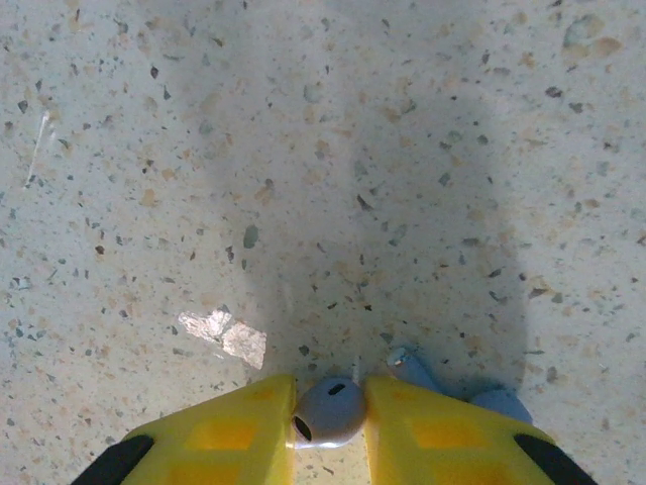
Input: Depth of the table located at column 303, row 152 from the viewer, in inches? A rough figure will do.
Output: 3 inches
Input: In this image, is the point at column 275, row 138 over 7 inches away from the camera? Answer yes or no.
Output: No
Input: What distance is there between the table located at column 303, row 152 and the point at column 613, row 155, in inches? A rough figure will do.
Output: 2 inches
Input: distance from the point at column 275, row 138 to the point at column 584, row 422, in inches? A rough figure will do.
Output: 4 inches
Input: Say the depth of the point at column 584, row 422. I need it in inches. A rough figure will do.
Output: 3 inches
